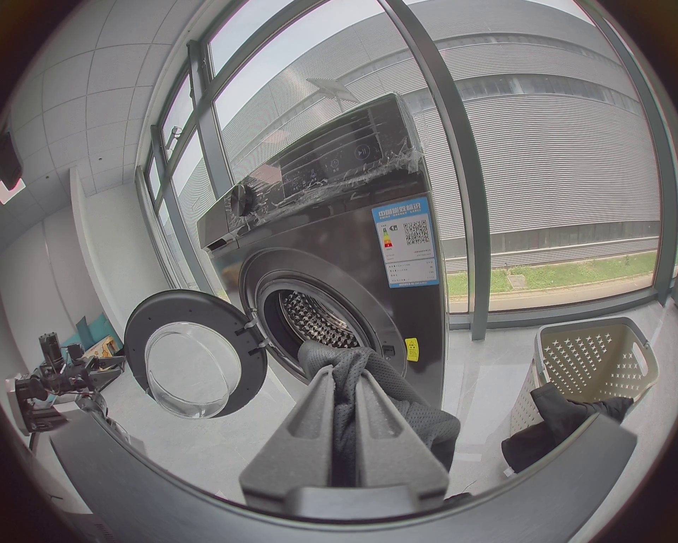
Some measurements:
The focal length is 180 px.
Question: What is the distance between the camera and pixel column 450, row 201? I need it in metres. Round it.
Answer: about 0.67 metres

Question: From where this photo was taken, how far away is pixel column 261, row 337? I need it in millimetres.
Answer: about 521 millimetres

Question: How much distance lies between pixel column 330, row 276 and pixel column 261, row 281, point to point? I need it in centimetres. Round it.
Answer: about 20 centimetres

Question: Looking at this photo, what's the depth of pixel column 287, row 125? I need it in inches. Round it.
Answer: about 34 inches

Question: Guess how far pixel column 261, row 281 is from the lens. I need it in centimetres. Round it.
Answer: about 41 centimetres

